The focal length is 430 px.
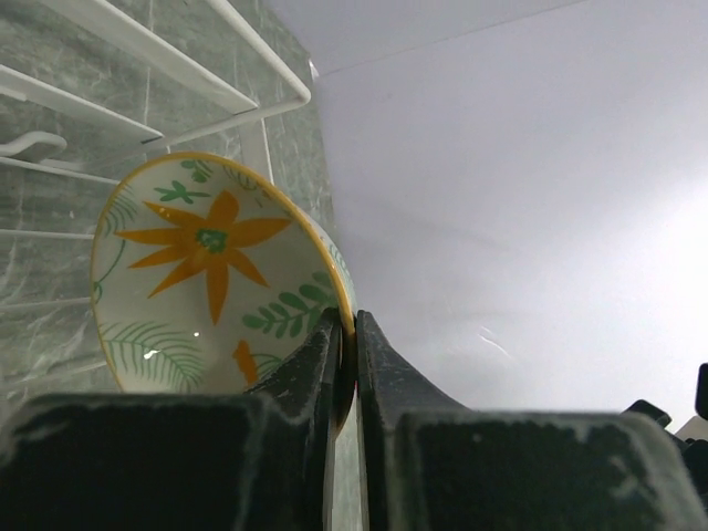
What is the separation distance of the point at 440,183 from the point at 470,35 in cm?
22.2

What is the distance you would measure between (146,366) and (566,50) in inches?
26.49

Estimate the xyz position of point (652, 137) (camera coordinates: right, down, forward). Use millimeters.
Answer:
(403, -176, 576)

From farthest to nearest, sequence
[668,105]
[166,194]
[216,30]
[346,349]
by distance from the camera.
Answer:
[668,105] > [216,30] > [166,194] > [346,349]

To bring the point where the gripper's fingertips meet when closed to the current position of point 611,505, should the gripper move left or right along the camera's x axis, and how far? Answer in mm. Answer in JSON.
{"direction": "right", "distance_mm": 16}

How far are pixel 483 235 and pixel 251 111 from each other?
502 mm

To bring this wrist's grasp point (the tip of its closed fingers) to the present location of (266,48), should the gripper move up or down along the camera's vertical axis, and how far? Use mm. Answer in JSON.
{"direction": "up", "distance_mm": 94}

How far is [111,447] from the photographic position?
0.032m

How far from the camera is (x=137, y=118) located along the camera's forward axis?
283 millimetres

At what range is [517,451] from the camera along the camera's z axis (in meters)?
0.031

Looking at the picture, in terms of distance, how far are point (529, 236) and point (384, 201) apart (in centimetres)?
22.2

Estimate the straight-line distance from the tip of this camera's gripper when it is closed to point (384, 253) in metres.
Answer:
0.542

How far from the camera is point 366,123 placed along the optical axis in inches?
27.17

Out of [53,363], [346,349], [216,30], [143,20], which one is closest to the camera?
[346,349]

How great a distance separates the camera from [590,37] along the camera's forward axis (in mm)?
594

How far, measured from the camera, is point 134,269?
17.3 centimetres

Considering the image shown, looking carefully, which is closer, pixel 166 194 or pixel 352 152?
pixel 166 194

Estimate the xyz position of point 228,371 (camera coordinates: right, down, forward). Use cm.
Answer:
(-5.1, 4.2, 17.8)

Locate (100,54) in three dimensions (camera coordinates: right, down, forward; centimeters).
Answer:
(-15.4, -13.0, 26.1)

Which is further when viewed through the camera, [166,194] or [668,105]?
[668,105]

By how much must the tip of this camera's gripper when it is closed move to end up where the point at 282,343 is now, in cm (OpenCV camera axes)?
(-2.9, 1.1, 2.1)

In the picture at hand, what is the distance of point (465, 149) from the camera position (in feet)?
2.125

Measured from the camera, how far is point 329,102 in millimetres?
708

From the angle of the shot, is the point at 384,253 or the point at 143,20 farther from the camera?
the point at 384,253

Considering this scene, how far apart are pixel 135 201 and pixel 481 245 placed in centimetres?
55.5

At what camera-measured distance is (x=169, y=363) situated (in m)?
0.176

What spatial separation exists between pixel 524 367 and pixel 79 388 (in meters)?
0.577
